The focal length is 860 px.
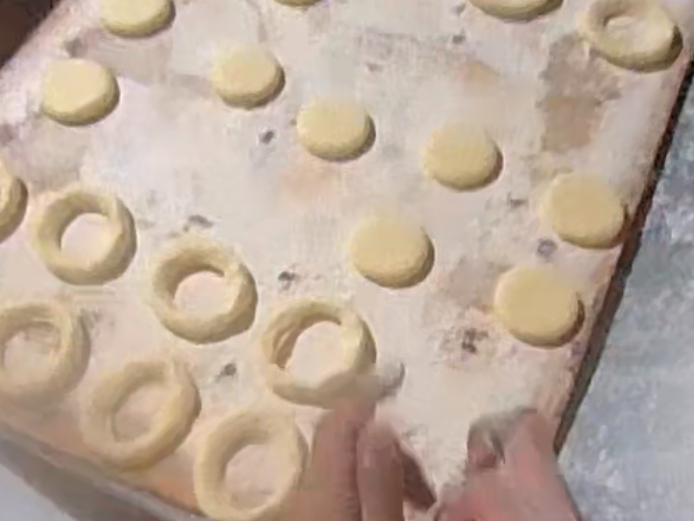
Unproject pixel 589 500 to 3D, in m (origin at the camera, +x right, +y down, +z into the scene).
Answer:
(0.127, 0.126, 0.443)

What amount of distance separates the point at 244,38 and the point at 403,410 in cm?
28.9

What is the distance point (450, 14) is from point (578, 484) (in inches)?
13.12

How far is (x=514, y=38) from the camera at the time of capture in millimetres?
590

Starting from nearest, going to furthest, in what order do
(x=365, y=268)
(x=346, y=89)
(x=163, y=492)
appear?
(x=163, y=492) → (x=365, y=268) → (x=346, y=89)

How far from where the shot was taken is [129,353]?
49.0 centimetres

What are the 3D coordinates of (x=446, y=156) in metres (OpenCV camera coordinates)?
(0.064, -0.066, 0.543)

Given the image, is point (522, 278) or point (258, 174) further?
point (258, 174)

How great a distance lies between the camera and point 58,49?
0.603 m

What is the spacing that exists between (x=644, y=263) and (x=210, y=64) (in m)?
0.317

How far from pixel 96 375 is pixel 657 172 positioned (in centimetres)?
36.2

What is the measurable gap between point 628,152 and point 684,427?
17.7 centimetres

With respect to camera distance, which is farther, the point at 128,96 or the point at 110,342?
the point at 128,96

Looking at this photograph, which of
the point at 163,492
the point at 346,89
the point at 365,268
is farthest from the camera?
the point at 346,89

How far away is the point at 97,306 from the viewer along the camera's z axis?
50.6 centimetres

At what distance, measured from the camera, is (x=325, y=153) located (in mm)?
552

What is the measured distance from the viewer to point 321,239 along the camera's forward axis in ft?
1.712

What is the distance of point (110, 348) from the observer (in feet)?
1.619

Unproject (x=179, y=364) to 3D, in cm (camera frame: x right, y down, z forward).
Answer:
(-9.2, 5.8, 48.4)

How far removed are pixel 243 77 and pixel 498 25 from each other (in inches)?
7.16

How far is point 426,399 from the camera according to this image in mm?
469

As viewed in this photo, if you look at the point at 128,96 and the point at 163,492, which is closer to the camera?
the point at 163,492

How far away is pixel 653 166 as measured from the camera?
1.755ft
